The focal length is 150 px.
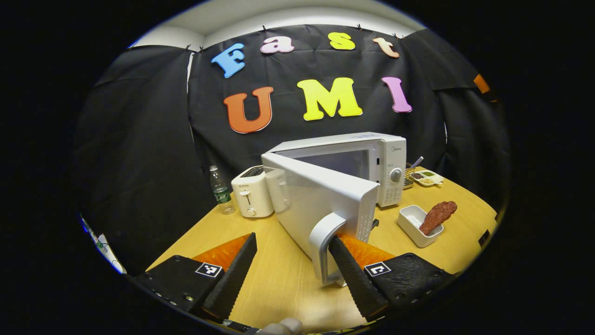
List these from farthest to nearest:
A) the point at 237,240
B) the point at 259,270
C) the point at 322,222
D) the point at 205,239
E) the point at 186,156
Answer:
the point at 186,156 > the point at 205,239 > the point at 259,270 > the point at 322,222 > the point at 237,240

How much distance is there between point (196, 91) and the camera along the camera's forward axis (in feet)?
2.187

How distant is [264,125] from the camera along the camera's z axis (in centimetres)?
76.9

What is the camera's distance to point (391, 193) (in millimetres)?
373

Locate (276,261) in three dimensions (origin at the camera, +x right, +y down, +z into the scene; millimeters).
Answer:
(-43, 235, 273)

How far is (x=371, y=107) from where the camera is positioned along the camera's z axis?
2.369 feet

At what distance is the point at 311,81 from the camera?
2.313ft

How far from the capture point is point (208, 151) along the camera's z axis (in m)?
0.789

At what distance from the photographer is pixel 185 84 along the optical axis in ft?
1.980

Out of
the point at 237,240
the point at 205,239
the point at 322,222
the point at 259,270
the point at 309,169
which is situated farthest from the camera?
the point at 205,239

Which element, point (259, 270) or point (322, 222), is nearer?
point (322, 222)

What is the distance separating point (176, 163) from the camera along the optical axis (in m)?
0.634

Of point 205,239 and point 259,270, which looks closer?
point 259,270

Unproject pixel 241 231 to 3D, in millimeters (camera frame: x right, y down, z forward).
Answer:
(-164, 216, 399)

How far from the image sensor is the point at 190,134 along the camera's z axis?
707 millimetres

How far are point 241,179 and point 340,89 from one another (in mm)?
748

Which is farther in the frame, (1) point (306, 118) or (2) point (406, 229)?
(1) point (306, 118)

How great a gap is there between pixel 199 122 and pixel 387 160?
0.957 m

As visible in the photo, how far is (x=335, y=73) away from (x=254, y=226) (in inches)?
37.80

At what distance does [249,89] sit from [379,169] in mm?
805

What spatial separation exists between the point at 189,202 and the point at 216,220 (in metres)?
0.404

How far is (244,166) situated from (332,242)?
2.513 feet

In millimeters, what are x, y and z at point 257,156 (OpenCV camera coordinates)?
(-212, -83, 803)
